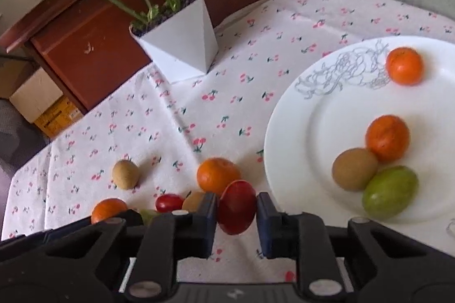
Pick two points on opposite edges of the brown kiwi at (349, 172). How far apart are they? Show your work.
True size ≈ 2.9 cm
Edge pixels: (339, 187), (368, 149)
Apparent size = √((368 - 339)² + (187 - 149)²) = 48 px
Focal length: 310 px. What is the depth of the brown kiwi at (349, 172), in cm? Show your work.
Distance from the camera = focal length · true size / apparent size = 310 · 2.9 / 48 = 18.7 cm
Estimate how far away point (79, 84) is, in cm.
40.5
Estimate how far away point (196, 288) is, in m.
0.06
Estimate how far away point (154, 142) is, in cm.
31.0
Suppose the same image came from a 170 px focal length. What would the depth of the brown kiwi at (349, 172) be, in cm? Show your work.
Distance from the camera = focal length · true size / apparent size = 170 · 2.9 / 48 = 10.3 cm
